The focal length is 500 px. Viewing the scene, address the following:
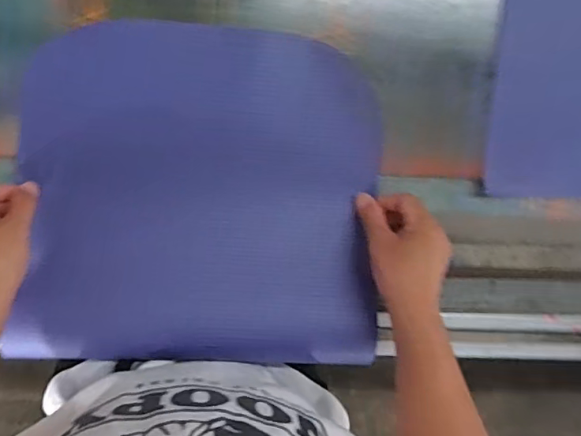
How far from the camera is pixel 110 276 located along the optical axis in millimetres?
522

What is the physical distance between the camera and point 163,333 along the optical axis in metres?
0.536

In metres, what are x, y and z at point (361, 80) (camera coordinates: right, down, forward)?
(0.075, -0.148, 0.545)

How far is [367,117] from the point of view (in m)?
0.551

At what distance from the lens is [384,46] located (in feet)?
1.786

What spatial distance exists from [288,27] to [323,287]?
11.00 inches

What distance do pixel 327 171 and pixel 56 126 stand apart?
29.3cm

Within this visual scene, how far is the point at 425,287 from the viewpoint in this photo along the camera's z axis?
486mm

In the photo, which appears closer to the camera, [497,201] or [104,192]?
[104,192]

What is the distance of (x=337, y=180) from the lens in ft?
1.825

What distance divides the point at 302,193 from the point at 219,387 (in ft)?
0.761

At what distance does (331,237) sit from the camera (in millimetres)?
556

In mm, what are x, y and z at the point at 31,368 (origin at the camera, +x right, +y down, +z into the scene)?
(-441, 257, 809)

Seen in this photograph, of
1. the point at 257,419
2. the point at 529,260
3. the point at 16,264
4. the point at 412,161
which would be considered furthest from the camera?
the point at 529,260

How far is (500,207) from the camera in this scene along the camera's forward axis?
0.598 metres

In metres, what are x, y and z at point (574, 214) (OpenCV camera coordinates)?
(0.323, -0.005, 0.615)

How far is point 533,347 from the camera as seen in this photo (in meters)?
0.608

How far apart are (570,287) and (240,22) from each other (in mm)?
530

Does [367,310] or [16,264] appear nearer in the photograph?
[16,264]

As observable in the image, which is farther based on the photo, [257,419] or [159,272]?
[159,272]

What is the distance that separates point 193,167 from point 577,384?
4.880 feet

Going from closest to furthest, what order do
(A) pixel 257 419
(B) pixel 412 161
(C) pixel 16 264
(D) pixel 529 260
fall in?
(A) pixel 257 419 < (C) pixel 16 264 < (B) pixel 412 161 < (D) pixel 529 260

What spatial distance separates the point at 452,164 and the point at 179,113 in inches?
12.23
